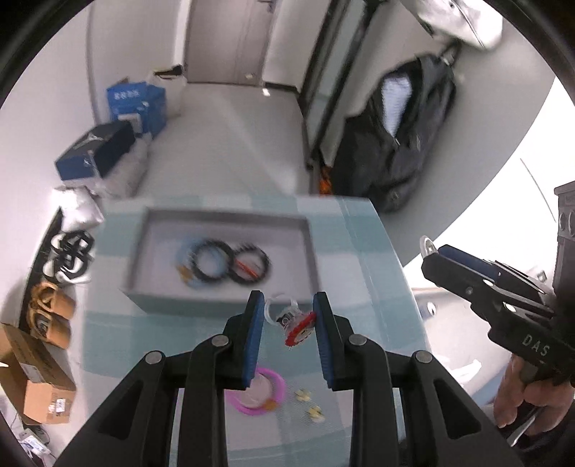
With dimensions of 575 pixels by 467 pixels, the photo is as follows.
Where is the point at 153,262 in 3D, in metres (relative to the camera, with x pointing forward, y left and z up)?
(0.222, 0.155, -0.020)

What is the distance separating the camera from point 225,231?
245 millimetres

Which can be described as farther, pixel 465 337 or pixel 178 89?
pixel 178 89

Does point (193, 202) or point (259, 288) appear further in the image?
point (193, 202)

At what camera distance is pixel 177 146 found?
101.8cm

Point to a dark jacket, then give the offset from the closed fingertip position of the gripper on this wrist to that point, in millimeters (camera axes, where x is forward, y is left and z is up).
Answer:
(406,137), offset (235, -244, 255)

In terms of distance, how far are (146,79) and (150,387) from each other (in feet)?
5.21

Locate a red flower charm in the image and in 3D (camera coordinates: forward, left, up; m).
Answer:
(295, 322), at (0.117, -0.005, -0.043)

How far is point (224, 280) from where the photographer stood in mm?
239

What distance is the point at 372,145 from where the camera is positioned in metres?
0.42

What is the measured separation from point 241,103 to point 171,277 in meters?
1.76

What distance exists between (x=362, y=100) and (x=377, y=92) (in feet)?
1.68

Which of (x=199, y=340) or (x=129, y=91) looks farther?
(x=129, y=91)

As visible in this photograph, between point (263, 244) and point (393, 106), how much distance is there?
357mm

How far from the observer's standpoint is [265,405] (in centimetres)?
16.9

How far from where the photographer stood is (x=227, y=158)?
40.91 inches

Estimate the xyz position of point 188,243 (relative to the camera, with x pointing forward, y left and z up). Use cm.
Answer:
(24.5, 11.7, 0.1)

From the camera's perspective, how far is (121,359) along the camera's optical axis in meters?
0.16

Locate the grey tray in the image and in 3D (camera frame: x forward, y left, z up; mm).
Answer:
[151, 284], at (211, 151, -44)

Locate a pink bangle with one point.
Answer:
[259,393]

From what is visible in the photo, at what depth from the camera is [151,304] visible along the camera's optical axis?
6.71 inches
